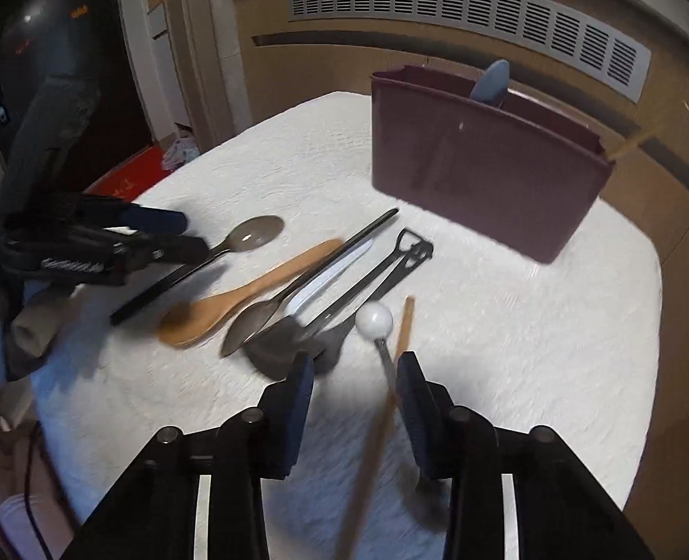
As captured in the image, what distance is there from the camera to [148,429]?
131 mm

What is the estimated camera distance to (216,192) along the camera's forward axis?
0.868ft

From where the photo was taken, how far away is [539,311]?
0.565 ft

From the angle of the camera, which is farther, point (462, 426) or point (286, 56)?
point (286, 56)

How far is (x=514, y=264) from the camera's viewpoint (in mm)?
198

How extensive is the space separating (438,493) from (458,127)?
21.8 centimetres

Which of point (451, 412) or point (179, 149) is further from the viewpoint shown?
point (179, 149)

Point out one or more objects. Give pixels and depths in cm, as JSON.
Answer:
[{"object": "wooden chopstick", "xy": [382, 420], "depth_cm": 13.9}, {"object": "white ball-ended spoon", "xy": [374, 319], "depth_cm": 16.2}, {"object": "dark spatula", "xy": [285, 345], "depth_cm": 15.3}]

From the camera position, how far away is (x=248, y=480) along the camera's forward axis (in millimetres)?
52

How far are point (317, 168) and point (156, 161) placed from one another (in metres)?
1.713

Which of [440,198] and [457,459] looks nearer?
[457,459]

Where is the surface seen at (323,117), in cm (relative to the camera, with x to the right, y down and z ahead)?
(-3.1, -22.6, 36.0)

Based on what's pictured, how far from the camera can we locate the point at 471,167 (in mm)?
180

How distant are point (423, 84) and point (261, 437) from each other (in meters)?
0.277

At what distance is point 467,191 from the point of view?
0.197m

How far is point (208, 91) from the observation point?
536 mm

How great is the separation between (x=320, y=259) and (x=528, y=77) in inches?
13.59

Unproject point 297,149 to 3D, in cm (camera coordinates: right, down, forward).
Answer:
(-5.4, -14.7, 30.4)
